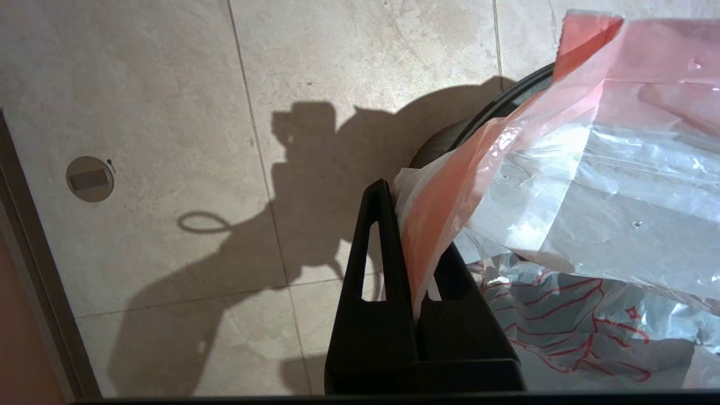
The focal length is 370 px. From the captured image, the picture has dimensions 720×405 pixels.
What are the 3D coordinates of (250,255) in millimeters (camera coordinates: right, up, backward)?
(-146, -62, -484)

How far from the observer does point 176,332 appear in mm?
506

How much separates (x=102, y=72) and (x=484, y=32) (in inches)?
18.14

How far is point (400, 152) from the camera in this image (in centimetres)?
45.7

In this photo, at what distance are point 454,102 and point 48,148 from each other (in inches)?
20.08

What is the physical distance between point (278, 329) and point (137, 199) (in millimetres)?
253

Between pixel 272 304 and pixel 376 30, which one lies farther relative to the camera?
pixel 272 304

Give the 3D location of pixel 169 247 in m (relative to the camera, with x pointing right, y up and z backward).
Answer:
(-0.253, -0.051, -0.482)

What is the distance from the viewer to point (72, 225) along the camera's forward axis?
0.475 meters

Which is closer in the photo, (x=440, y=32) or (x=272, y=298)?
(x=440, y=32)

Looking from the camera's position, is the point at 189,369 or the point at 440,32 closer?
the point at 440,32

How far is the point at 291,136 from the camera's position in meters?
0.454

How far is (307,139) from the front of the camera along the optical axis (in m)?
0.454

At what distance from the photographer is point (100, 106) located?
1.463ft

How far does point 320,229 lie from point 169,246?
20.1 centimetres

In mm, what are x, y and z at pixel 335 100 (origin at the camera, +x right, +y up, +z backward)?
(-30, 132, -445)

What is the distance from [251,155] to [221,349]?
0.902ft

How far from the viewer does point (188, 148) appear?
456 millimetres

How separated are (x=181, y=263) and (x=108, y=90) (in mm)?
232

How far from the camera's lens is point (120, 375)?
20.39 inches

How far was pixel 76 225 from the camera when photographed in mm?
475
